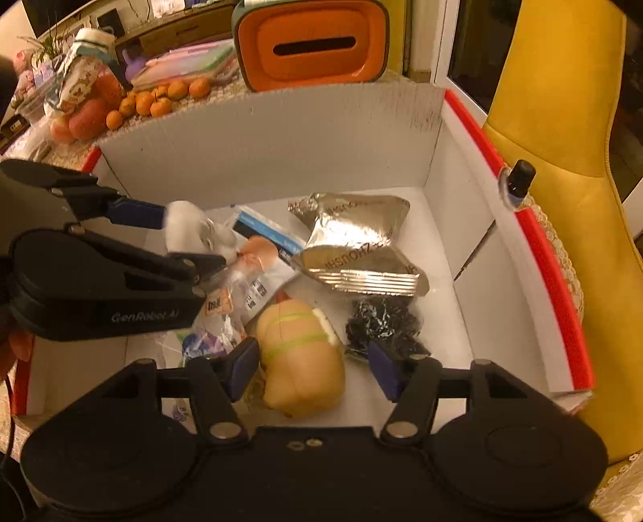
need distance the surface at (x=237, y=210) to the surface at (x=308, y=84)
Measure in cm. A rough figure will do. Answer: approximately 21 centimeters
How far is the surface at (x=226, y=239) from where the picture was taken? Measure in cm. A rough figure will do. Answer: approximately 21 centimeters
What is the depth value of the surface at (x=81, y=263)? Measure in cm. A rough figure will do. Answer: approximately 8 centimeters
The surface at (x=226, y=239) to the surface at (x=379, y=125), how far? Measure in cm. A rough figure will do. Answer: approximately 14 centimeters
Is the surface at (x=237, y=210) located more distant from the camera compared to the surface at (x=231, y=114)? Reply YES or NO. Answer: YES
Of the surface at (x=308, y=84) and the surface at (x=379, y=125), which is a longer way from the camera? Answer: the surface at (x=308, y=84)
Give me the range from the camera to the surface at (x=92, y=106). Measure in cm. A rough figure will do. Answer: approximately 35 centimeters
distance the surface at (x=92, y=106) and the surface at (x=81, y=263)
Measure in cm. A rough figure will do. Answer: approximately 50 centimeters
